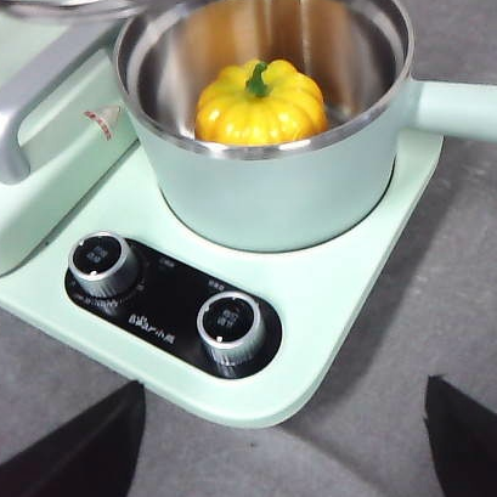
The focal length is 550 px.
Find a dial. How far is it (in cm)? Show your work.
Position in the image: (105, 266)
Edge pixels: (85, 237), (122, 292)
Apparent span = sqrt((122 - 85)**2 + (292 - 237)**2) = 66 px
Physical span ~ 3.8 cm
Distance from the camera = focal length * physical span / apparent span = 550 * 3.8 / 66 = 31.7 cm
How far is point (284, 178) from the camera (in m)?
0.26
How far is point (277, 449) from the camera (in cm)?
31.3
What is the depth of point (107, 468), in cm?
10.1
